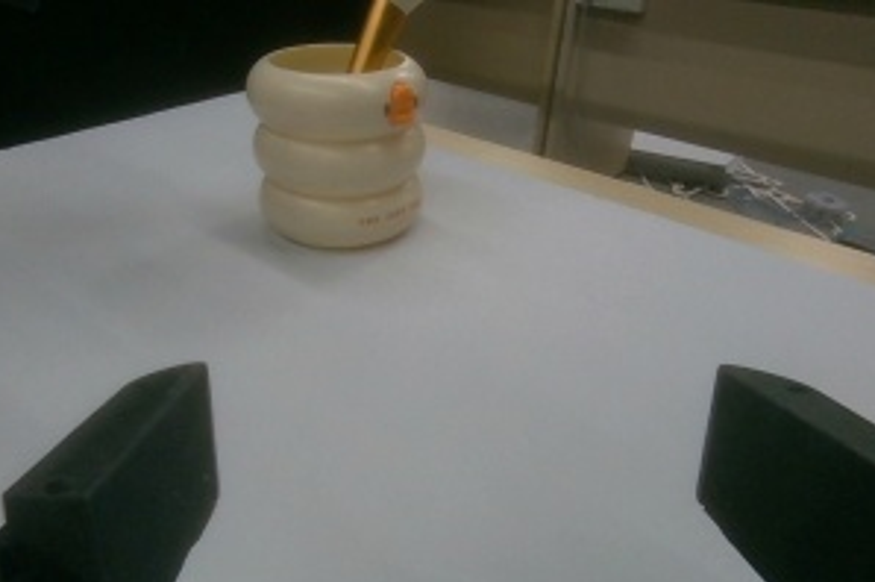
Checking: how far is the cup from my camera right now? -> ~34.4 centimetres
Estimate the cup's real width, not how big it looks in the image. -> ~9.9 centimetres
